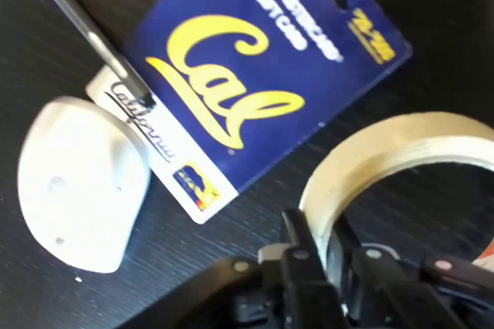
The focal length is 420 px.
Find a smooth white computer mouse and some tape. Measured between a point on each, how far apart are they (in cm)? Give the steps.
Smooth white computer mouse: pixel (83, 168), depth ≈ 20.7 cm
Tape: pixel (409, 141), depth ≈ 14.1 cm
Offset in the image plane ≈ 13.4 cm
Depth offset = 20.7 - 14.1 = 6.6 cm
Total distance = √(offset in the image plane² + depth offset²) = √(13.4² + 6.6²) = 14.9 cm
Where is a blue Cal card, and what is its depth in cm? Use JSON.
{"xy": [256, 61], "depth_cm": 19.7}
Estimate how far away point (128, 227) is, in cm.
23.0
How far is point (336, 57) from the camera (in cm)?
18.7
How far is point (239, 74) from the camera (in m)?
0.201
